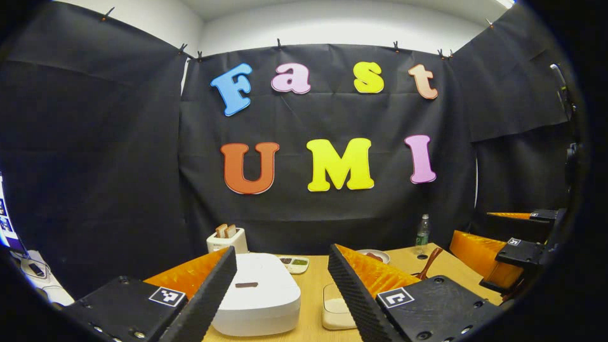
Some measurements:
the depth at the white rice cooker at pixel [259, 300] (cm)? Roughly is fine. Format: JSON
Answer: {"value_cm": 30}
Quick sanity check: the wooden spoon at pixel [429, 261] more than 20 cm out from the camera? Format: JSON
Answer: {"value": true}
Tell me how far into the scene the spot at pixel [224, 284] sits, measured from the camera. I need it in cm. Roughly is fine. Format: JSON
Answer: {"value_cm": 11}
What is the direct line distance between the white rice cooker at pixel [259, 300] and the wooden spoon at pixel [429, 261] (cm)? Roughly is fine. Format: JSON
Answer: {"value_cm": 45}
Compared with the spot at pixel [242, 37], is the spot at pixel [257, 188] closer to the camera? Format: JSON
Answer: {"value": true}
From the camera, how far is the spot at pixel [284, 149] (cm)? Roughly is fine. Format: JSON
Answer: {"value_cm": 101}
